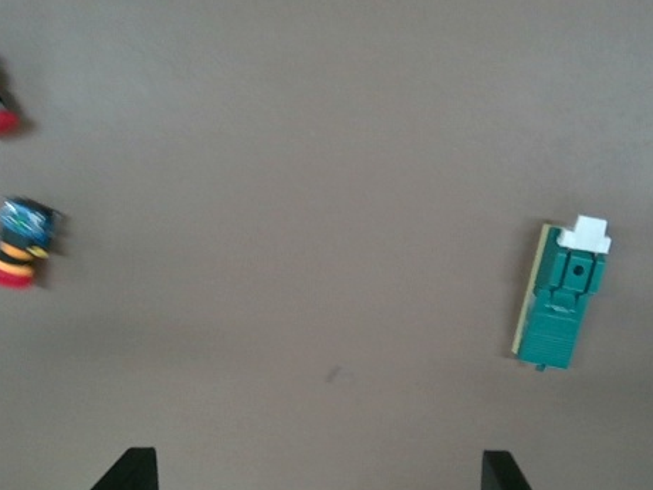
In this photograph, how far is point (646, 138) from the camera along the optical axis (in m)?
0.467

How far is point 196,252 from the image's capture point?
19.91 inches

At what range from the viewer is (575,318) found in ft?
1.509

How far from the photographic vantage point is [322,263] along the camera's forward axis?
0.500 m

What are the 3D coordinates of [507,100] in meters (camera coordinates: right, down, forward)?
(0.156, -0.124, 0.471)

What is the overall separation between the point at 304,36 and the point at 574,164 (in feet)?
0.845

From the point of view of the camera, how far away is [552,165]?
0.475 metres

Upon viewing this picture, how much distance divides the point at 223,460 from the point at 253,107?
1.101 ft

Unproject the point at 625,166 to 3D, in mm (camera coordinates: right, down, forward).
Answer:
(262, -69, 472)

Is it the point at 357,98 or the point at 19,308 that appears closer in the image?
the point at 357,98

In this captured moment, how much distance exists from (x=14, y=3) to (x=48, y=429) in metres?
0.389

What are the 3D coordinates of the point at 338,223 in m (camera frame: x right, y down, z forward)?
(0.011, -0.019, 0.494)

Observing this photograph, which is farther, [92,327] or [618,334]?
[92,327]

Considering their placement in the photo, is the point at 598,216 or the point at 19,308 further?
the point at 19,308

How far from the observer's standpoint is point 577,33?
460mm

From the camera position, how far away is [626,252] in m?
0.481

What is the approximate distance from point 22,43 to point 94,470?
0.401m

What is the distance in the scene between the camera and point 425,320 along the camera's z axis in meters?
0.501

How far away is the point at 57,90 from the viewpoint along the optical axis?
1.622ft

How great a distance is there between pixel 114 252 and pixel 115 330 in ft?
0.243

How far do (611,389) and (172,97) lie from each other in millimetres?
480
